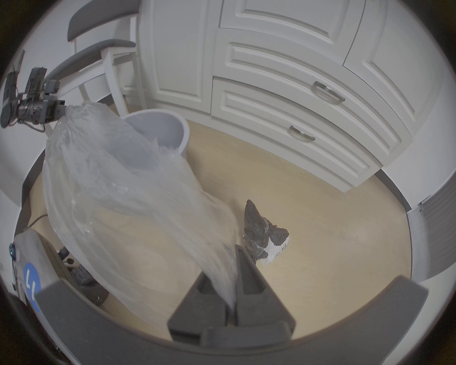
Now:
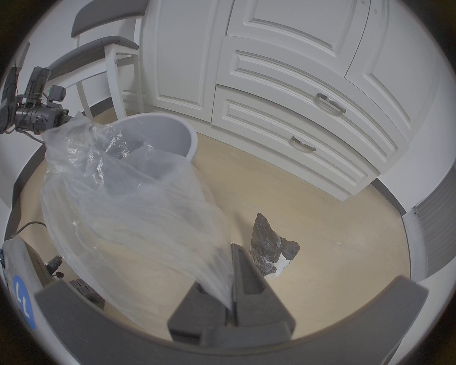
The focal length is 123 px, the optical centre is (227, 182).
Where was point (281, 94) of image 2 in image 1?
[277, 83]
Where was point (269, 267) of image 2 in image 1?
[260, 252]
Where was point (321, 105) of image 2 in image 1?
[319, 94]
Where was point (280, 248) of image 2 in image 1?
[268, 233]
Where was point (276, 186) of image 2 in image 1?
[274, 175]
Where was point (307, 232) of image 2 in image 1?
[304, 221]
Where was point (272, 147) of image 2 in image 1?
[271, 136]
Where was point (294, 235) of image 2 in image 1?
[290, 224]
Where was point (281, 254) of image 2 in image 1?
[270, 240]
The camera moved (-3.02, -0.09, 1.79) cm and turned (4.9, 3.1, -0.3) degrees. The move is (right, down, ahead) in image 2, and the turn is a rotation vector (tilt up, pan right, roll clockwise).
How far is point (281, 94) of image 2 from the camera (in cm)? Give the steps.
In image 1: (277, 83)
Lens distortion: too large to triangulate
Depth ≈ 33.0 cm
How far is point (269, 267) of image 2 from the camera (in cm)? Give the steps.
In image 1: (260, 252)
Lens distortion: too large to triangulate
Depth ≈ 22.3 cm
